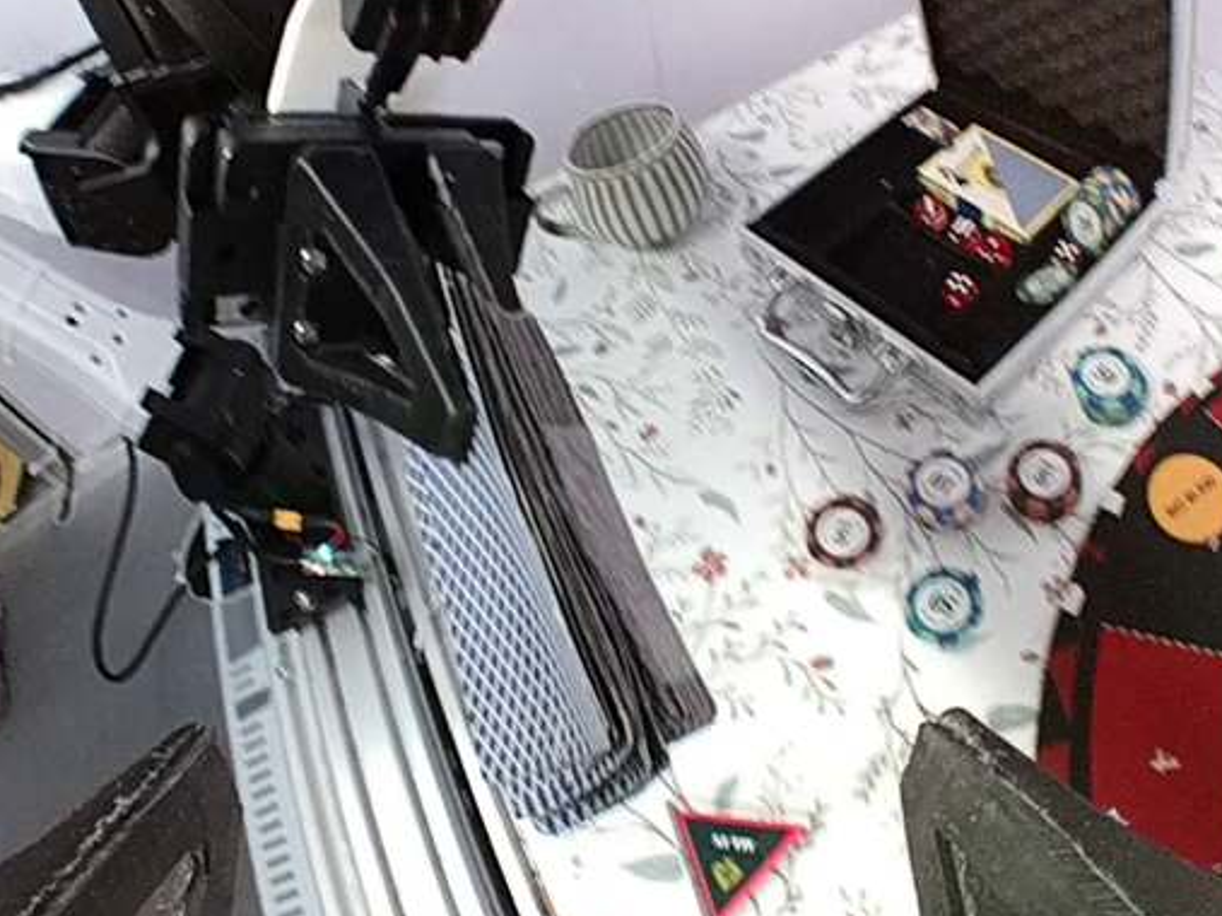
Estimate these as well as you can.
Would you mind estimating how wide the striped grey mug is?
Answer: Approximately 10.2 centimetres.
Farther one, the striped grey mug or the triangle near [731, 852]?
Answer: The striped grey mug.
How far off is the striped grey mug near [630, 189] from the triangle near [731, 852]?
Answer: Approximately 40.2 centimetres.
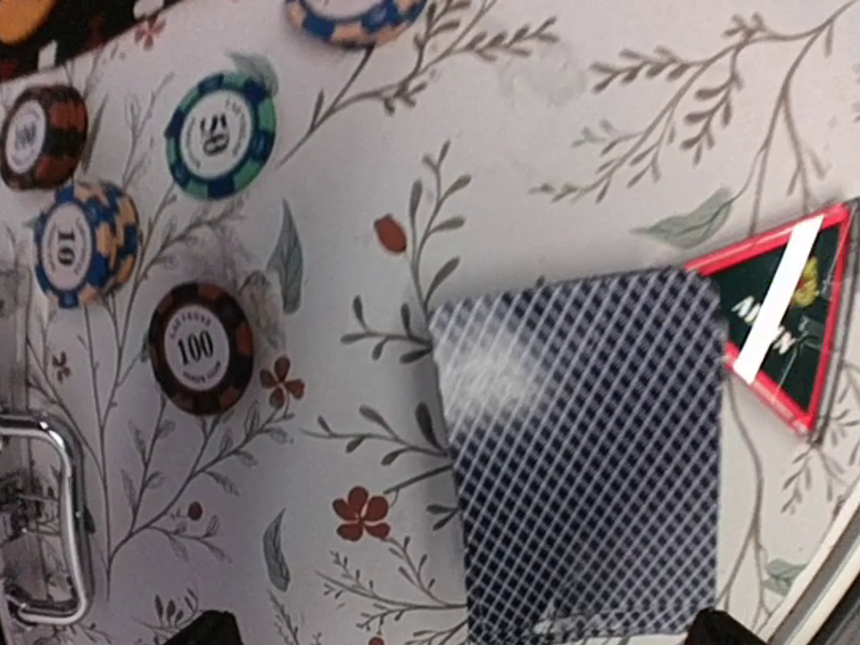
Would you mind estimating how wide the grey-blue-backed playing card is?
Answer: Approximately 6.0 centimetres.
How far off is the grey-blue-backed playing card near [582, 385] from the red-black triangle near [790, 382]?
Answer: Approximately 6.1 centimetres.
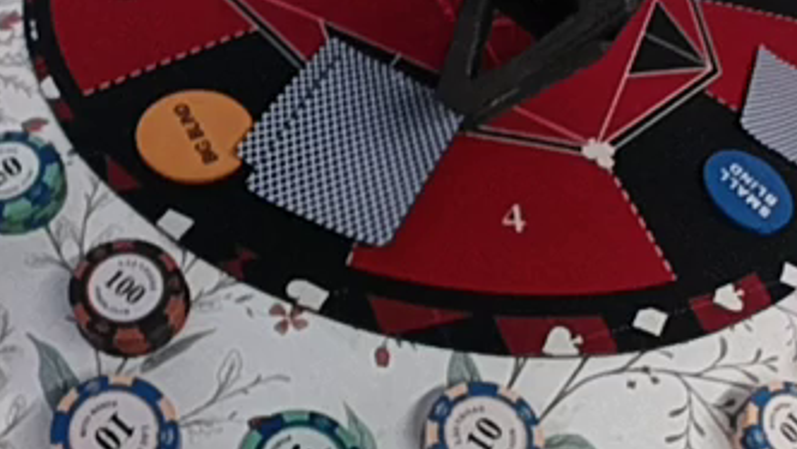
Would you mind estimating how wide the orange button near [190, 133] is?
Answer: Approximately 4.3 centimetres.
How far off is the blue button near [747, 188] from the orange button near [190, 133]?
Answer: Approximately 25.0 centimetres.
